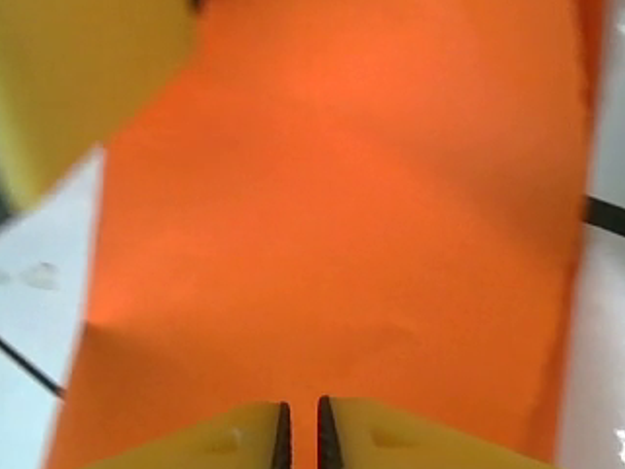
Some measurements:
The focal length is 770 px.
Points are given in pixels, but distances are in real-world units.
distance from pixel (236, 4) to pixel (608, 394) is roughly ninety-two millimetres
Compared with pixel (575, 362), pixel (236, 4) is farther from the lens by twenty-two millimetres.
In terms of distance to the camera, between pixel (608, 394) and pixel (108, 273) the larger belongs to pixel (108, 273).
